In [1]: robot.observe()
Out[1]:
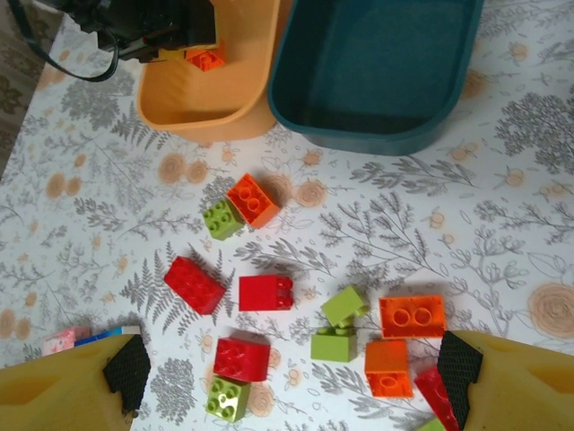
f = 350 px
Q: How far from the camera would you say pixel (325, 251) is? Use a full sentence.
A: The distance from the camera to pixel (325, 251) is 33.1cm.
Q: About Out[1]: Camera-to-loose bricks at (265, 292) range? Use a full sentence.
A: The loose bricks at (265, 292) lie at roughly 31.0cm from the camera.
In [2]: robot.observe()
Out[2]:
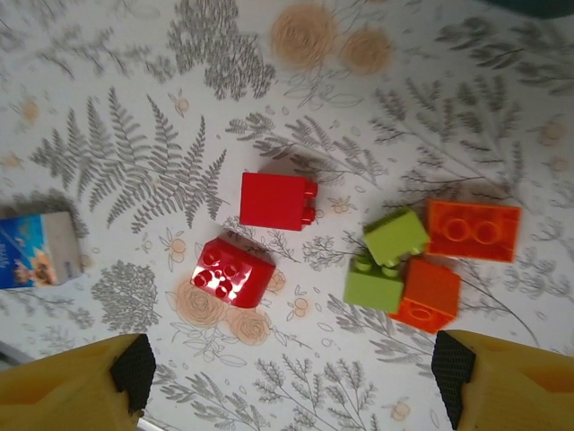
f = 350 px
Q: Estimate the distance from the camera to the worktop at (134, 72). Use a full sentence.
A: Seen from the camera, the worktop at (134, 72) lies at a depth of 24.5cm.
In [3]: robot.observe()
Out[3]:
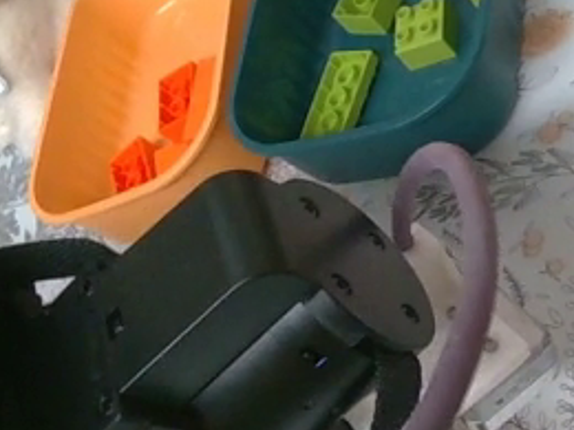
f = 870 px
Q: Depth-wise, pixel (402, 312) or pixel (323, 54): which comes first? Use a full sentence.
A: Between pixel (402, 312) and pixel (323, 54), the one that comes first in depth is pixel (402, 312).
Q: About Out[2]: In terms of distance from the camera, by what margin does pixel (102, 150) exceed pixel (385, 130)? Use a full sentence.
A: The depth offset of pixel (102, 150) relative to pixel (385, 130) is 3.7cm.
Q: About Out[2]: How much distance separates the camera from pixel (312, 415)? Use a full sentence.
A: Pixel (312, 415) has a depth from the camera of 25.2cm.
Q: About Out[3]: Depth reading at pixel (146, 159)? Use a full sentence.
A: Pixel (146, 159) is at a depth of 60.3cm.
